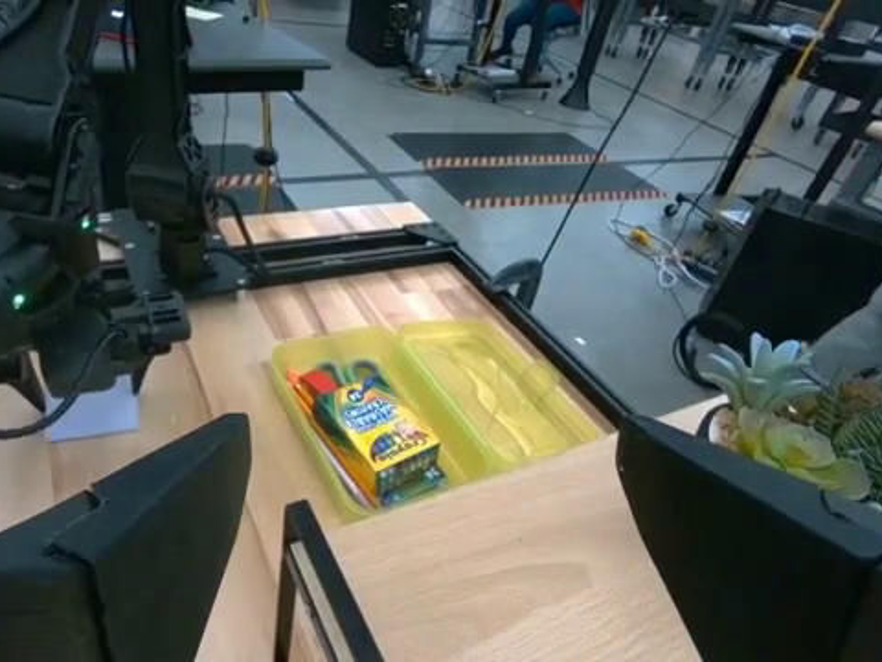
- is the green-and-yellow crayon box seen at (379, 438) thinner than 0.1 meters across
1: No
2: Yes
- 2
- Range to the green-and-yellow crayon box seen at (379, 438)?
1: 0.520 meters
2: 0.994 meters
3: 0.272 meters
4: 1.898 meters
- 1
